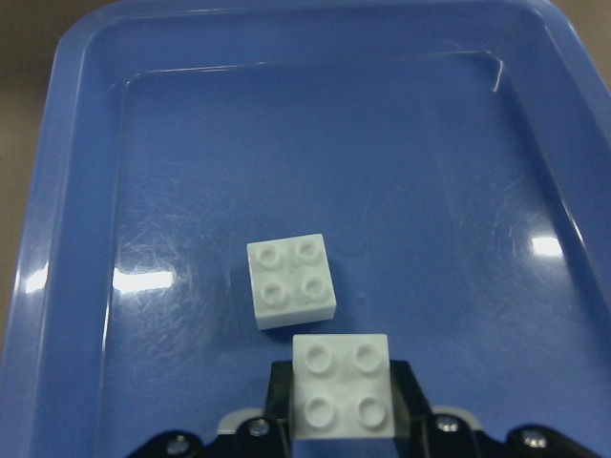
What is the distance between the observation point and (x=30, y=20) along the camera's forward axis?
0.889ft

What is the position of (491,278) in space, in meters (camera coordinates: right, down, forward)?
(0.081, 0.024, 0.199)

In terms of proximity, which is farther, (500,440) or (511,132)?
(511,132)

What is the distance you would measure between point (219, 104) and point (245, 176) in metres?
0.05

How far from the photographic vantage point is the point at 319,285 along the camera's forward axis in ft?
0.57

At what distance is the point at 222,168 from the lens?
0.22 m

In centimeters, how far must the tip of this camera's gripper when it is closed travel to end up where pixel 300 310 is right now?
3.3

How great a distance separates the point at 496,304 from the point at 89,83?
22.0 cm

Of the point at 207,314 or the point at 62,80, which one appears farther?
the point at 62,80

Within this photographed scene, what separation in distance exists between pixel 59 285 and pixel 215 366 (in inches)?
2.70

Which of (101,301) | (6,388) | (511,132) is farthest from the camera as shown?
(511,132)

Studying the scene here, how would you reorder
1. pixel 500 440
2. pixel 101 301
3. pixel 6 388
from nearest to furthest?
pixel 6 388 → pixel 500 440 → pixel 101 301

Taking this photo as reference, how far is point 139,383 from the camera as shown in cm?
17.6

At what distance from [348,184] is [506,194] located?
7.8 centimetres

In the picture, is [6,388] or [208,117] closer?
[6,388]

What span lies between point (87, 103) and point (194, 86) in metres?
0.06

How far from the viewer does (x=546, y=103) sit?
230mm

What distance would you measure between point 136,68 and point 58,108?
0.06 metres

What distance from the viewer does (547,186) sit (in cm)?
22.2

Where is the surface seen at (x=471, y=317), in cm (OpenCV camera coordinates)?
(6.9, 3.9, 19.1)

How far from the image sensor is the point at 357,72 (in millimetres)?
255

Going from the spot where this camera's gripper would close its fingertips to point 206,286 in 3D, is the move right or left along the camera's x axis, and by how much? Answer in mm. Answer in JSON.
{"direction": "left", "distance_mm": 57}

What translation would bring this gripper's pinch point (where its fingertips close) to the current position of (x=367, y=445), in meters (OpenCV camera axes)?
(0.010, 0.023, 0.008)

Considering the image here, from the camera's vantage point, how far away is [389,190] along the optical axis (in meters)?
0.22

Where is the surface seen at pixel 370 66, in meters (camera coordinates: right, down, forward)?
(0.035, -0.093, 0.257)

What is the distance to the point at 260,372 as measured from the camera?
0.18 m

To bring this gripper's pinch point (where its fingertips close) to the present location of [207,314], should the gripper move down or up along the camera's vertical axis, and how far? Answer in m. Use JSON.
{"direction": "up", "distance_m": 0.022}
